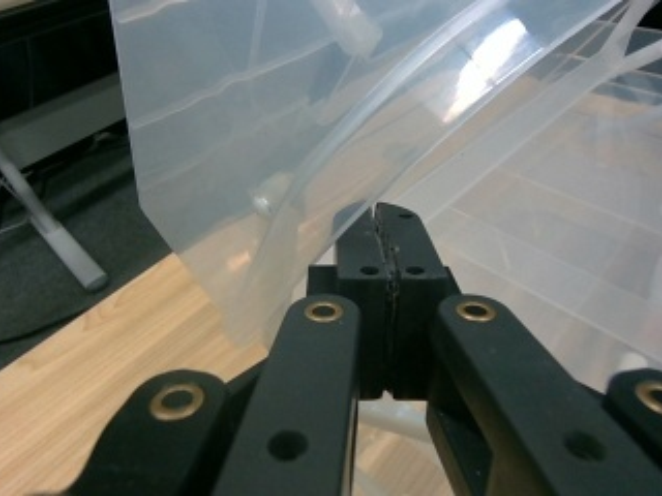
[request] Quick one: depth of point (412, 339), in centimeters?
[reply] approx. 8.8 centimeters
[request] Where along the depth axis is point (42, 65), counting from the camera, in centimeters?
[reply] approx. 158.1 centimeters
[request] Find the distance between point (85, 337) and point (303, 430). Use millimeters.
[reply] approx. 376 millimeters
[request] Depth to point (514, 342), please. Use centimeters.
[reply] approx. 6.8 centimeters
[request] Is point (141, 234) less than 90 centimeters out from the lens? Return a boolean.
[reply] false
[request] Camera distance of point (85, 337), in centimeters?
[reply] approx. 36.9 centimeters
